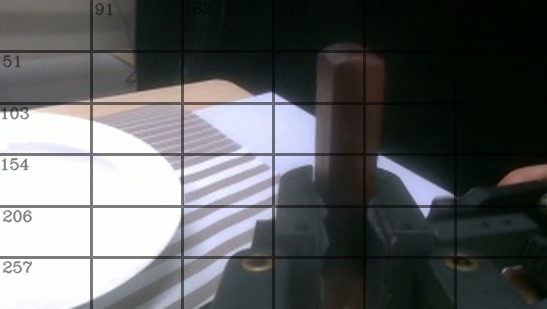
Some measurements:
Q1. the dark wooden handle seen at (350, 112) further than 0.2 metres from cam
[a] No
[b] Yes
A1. a

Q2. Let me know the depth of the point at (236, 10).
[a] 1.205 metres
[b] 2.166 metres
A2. a

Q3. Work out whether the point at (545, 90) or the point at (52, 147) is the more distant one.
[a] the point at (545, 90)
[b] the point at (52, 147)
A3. a

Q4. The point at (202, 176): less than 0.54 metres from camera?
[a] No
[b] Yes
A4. b

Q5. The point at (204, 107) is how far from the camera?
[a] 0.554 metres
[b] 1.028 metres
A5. a

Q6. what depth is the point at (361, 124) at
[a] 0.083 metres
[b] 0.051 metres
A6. a

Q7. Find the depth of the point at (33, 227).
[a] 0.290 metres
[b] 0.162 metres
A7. a

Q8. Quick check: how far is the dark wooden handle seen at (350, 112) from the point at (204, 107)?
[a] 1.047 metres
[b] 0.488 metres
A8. b

